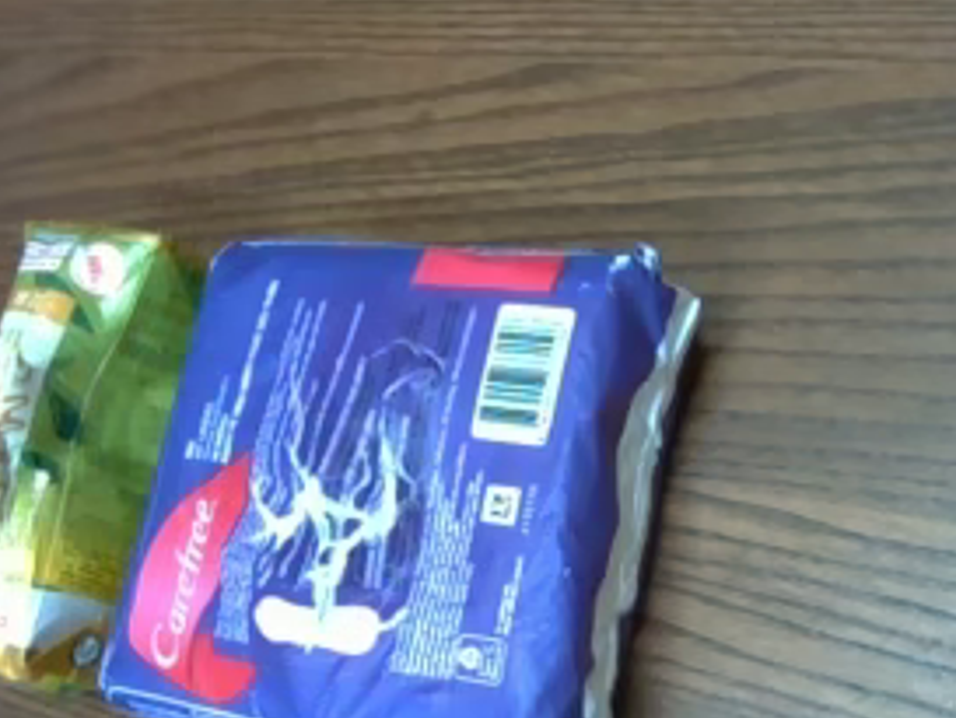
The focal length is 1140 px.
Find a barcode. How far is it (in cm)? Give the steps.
Position in the image: (527, 362)
Opposite edges: (507, 442), (537, 305)
Span in pixels = sqrt((537 - 507)^2 + (442 - 305)^2) = 140 px
Physical span: about 3.3 cm
Distance from the camera = focal length * physical span / span in pixels = 1140 * 3.3 / 140 = 26.9 cm
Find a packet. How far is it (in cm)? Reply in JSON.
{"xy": [400, 502], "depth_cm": 25.7}
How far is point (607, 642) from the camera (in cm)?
26.1
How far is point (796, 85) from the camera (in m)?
0.315
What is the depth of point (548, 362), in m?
0.257
